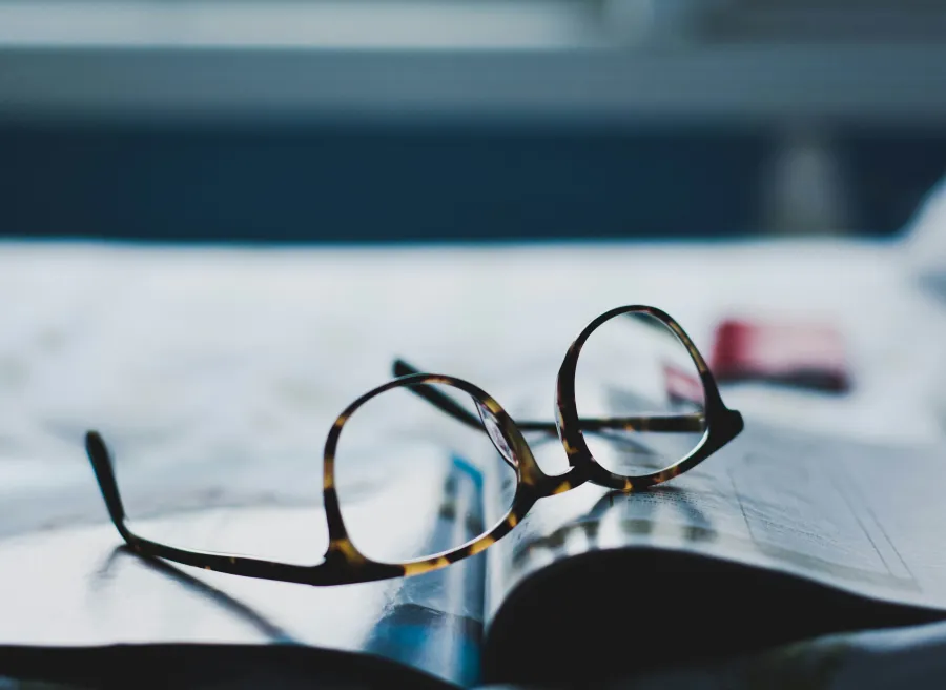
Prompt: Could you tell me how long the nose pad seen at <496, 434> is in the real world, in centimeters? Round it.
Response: 2 centimeters

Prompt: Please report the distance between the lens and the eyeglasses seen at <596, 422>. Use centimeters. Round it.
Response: 35 centimeters

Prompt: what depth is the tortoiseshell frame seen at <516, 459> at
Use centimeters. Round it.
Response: 31 centimeters

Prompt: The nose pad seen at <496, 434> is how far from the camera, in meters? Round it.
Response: 0.32 meters

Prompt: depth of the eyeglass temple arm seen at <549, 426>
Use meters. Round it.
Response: 0.37 meters

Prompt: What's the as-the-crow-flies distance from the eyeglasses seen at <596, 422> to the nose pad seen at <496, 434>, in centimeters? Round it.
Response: 4 centimeters

